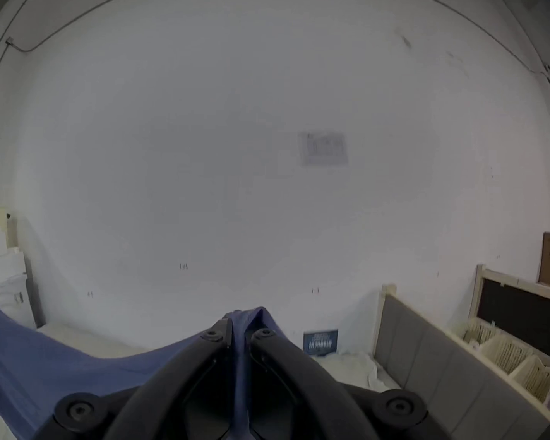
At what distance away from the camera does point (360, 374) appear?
0.719 metres

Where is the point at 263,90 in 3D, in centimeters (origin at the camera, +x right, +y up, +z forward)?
(-3.5, 62.1, 94.4)

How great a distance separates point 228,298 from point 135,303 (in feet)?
1.671

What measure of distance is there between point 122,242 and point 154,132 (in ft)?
1.927

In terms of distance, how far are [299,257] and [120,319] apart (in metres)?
1.016

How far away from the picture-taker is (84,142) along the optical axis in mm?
896

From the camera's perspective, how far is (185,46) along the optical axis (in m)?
0.914

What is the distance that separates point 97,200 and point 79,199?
154mm

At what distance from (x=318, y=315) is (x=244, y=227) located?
0.540 m

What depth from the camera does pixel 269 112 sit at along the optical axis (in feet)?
3.111

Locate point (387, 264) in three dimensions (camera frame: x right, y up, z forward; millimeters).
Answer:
(549, -206, 976)

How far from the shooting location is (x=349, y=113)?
3.161 feet

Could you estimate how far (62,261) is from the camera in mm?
902

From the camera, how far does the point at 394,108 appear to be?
3.176 ft

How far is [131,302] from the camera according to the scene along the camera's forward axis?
0.923m

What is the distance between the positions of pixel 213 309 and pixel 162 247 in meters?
0.384

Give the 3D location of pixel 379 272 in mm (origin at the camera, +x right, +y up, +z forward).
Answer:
(507, -244, 975)

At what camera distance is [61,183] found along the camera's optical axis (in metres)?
0.892
